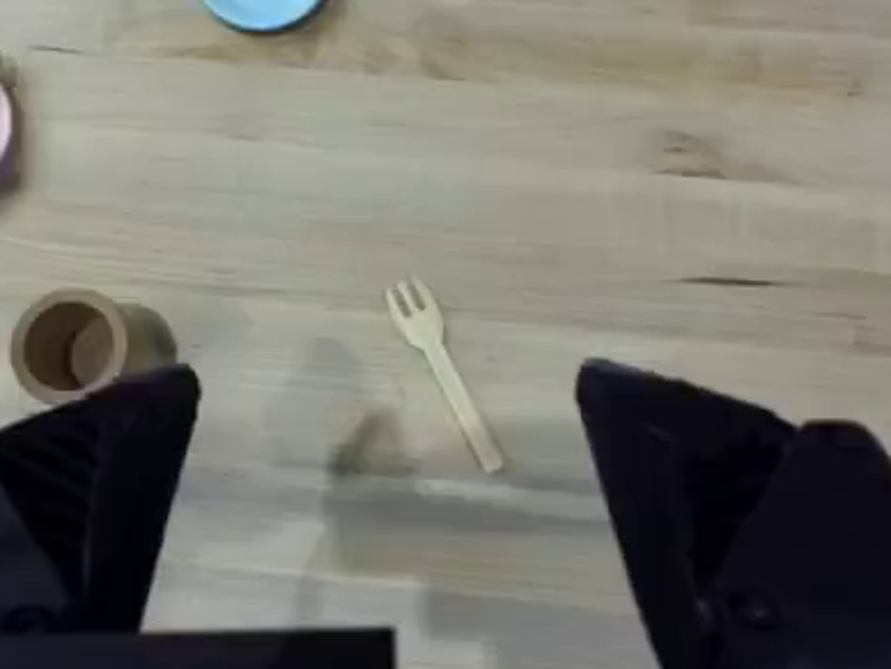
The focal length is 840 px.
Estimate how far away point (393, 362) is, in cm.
45.5
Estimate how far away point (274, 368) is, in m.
0.457
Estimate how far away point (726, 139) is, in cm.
46.8
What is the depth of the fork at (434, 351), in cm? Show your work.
Physical size ~ 11.5 cm
Edge pixels: (399, 282), (495, 473)
Size in the image = sqrt((495 - 399)**2 + (473 - 282)**2) = 214 px
Depth = focal length * physical size / size in the image = 840 * 11.5 / 214 = 45.1 cm
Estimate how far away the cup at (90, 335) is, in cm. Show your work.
Physical size ~ 8.1 cm
Edge pixels: (13, 364), (155, 312)
Size in the image = sqrt((155 - 13)**2 + (364 - 312)**2) = 151 px
Depth = focal length * physical size / size in the image = 840 * 8.1 / 151 = 45.1 cm
